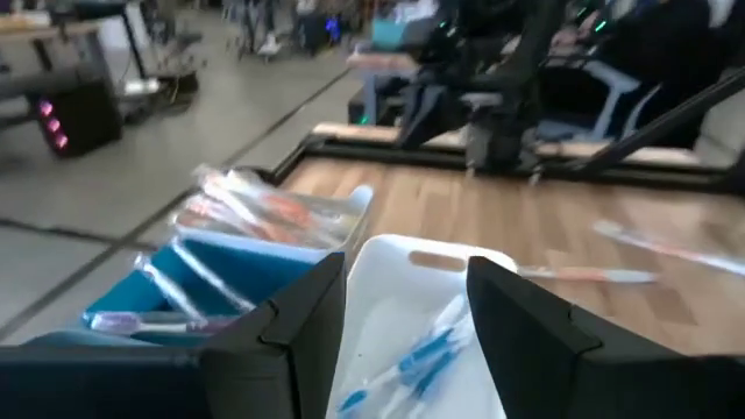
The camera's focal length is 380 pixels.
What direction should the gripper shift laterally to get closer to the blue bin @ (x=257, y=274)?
left
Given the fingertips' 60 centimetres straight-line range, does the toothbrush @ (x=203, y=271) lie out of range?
Nope
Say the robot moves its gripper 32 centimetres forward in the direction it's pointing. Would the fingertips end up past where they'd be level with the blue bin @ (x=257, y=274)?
Yep
